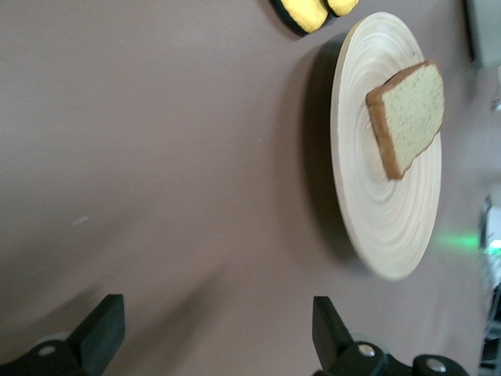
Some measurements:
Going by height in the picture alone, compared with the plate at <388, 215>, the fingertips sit lower.
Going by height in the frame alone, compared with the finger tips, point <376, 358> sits lower.
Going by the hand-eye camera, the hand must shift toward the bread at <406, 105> up.
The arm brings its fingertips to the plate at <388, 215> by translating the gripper 184 mm right, 4 mm up and 210 mm forward.
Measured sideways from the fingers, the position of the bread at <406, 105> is 202 mm right.
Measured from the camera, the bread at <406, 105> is 365 mm away.
